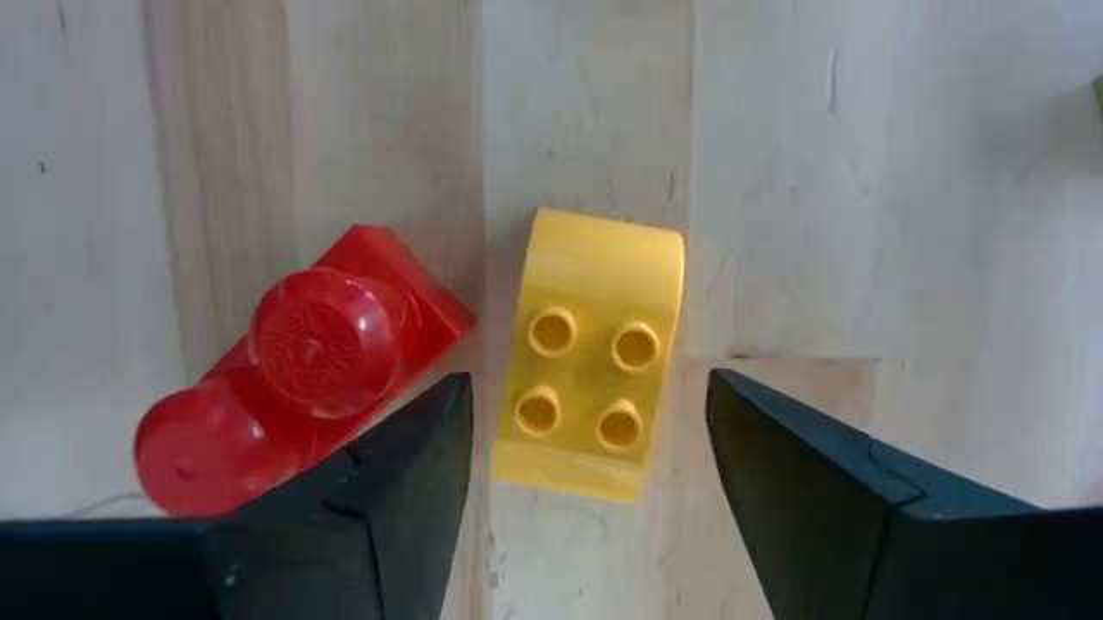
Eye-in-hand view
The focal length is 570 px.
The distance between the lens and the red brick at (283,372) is 96 millimetres.
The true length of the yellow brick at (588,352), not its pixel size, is 59 millimetres.
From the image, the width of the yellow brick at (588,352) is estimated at 30 millimetres.
